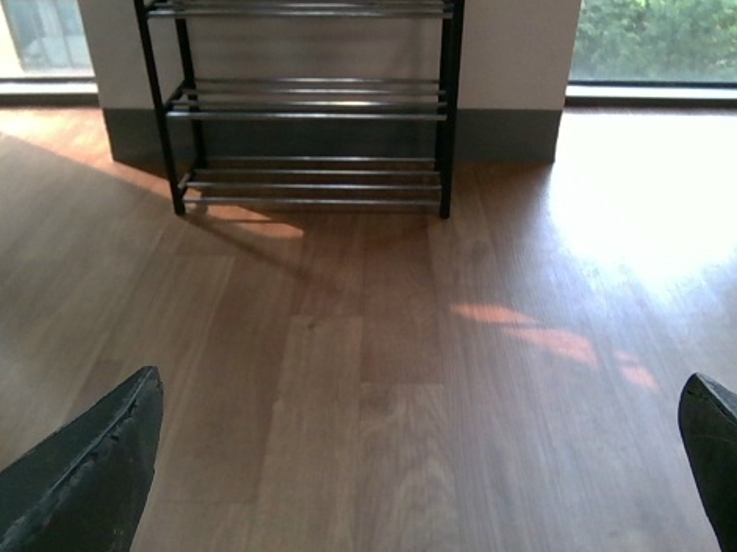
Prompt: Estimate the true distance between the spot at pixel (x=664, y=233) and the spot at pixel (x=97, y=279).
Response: 951 mm

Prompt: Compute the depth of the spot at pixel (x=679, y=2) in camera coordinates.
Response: I'd estimate 1514 mm.

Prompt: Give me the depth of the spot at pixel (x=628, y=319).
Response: I'd say 892 mm.

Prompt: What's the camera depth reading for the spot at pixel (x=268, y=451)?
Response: Around 707 mm.

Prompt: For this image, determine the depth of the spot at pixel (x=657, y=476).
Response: It's about 680 mm away.

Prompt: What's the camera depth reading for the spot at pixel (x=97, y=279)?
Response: 961 mm, roughly.

